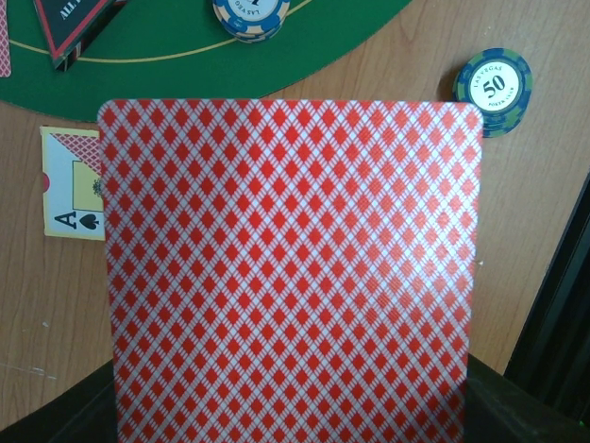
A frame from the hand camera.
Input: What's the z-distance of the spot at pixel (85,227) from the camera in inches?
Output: 8.5 in or so.
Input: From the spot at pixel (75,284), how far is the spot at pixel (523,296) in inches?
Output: ~11.6 in
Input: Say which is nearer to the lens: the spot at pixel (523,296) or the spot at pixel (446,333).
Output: The spot at pixel (446,333) is nearer.
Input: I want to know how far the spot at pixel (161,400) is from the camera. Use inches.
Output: That's 2.5 in.
